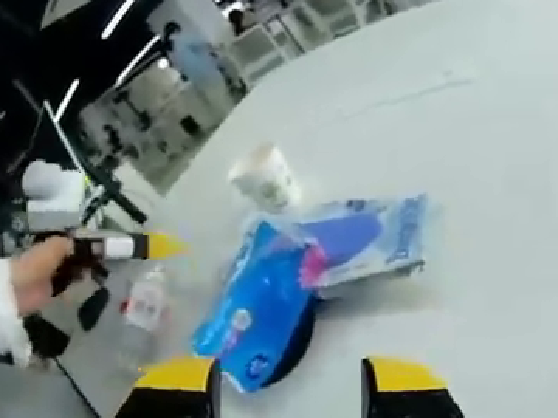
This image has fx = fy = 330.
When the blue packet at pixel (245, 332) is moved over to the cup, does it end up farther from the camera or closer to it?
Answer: farther
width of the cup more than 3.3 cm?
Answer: yes
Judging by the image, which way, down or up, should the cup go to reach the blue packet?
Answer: down
